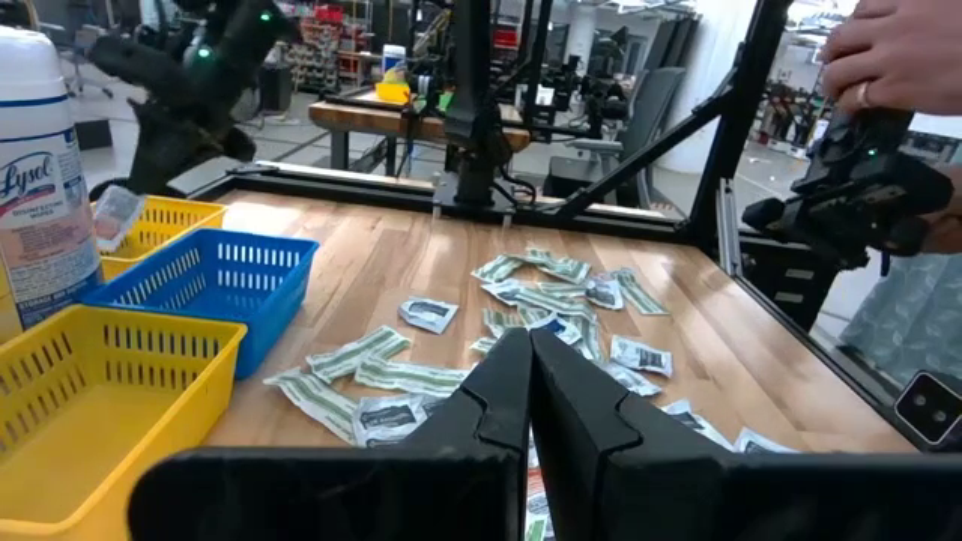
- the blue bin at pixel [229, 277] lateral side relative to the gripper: left
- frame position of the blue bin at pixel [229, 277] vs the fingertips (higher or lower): higher
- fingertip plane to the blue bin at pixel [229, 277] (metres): 0.329
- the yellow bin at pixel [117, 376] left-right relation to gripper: left
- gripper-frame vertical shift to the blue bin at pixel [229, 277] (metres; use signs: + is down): 0.101
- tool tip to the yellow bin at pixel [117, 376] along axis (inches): 7.1
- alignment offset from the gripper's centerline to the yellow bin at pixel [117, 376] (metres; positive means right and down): [-0.254, 0.117]
